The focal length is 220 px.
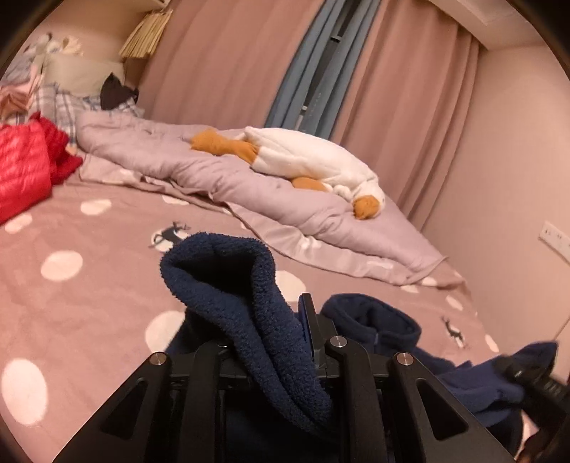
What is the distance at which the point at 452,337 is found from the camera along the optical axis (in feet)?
1.053

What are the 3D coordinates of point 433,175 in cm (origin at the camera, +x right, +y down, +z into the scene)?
(97.9, -45.4, 115.0)

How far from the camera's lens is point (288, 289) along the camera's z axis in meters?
0.317

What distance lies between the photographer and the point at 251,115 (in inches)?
42.97

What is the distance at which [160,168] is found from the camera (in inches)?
18.93

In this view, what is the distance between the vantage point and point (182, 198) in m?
0.429

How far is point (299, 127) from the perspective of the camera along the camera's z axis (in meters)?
1.125

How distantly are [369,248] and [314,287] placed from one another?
0.234 metres

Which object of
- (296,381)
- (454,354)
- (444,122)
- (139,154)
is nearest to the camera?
(296,381)

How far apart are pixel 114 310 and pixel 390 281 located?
1.589 feet

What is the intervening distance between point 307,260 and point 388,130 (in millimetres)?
1107

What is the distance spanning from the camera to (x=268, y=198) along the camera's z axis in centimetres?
45.4

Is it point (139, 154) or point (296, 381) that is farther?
point (139, 154)

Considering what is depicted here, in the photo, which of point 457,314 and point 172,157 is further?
point 172,157

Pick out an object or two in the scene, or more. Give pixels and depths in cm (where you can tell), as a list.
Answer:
- navy fleece garment (235,306): 7.8 cm
- plush goose (320,163): 62.8 cm
- crumpled lilac duvet (221,178): 46.4 cm
- dotted bedspread (71,306)
- red puffer jacket (21,171)

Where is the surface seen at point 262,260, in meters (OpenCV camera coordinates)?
(-0.008, 0.006, 0.078)

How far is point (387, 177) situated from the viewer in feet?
3.900

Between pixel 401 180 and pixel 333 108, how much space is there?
602mm
